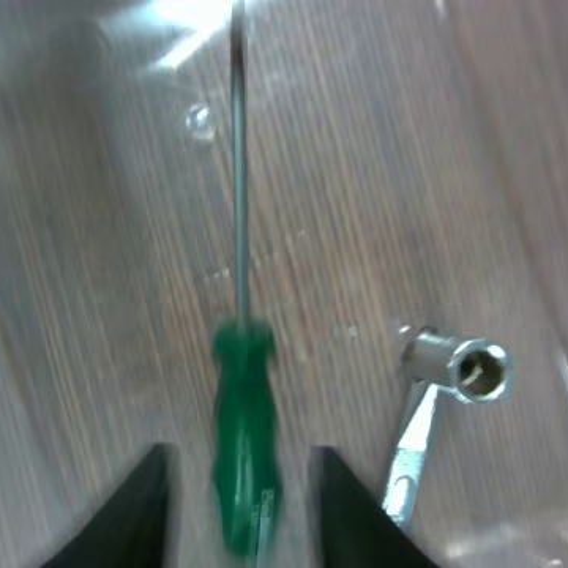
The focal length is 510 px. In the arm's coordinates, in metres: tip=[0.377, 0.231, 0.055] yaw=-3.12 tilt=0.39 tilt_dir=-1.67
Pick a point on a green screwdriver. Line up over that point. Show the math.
Green screwdriver: at (245, 467)
Where the gripper would land: (232, 384)
Gap right in the picture ≈ 0.004 m
Gap up in the picture ≈ -0.027 m
Picture right, in the arm's axes = (cos(yaw), sin(yaw)) = (cos(-3.12), sin(-3.12)) = (-1.000, -0.022)
Picture up, in the arm's axes = (-sin(yaw), cos(yaw)) = (0.022, -1.000)
Move = gap right × picture right + gap up × picture up = 0.004 × (-1.000, -0.022) + (-0.027) × (0.022, -1.000) = (-0.005, 0.027) m
New position = tip + move = (0.377, 0.231) + (-0.005, 0.027) = (0.372, 0.258) m
Length of the move = √((-0.005)² + 0.027²) = 0.027 m
Lined up to begin with (within 0.02 m)? 0.027 ≥ 0.02, so no
